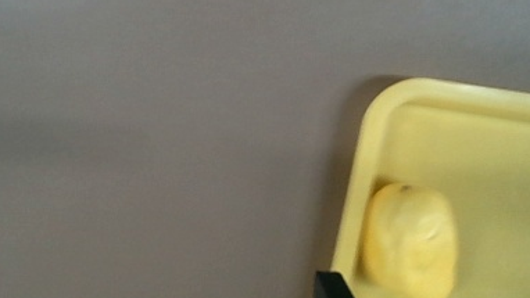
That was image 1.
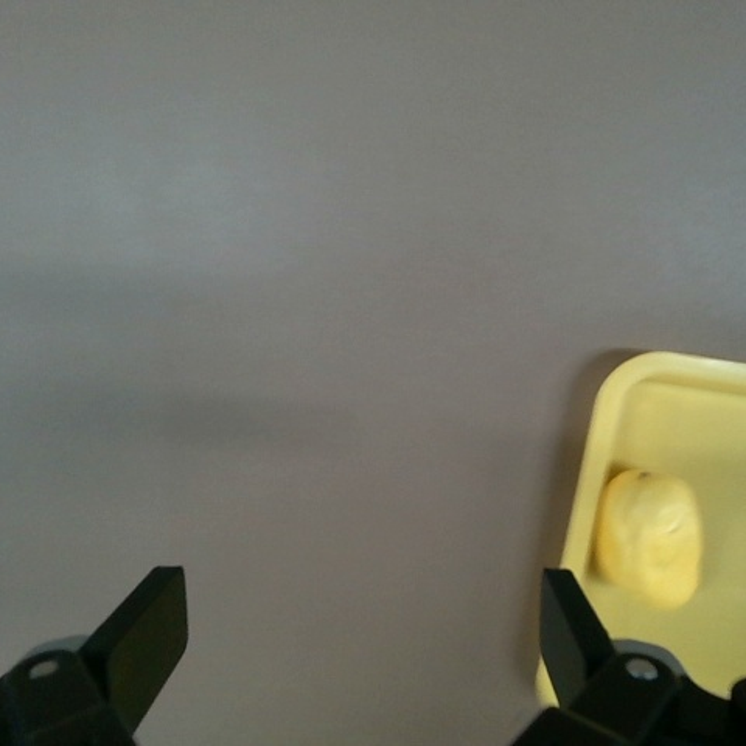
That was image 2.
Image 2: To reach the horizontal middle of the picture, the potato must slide left.
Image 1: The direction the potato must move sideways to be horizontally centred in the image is left.
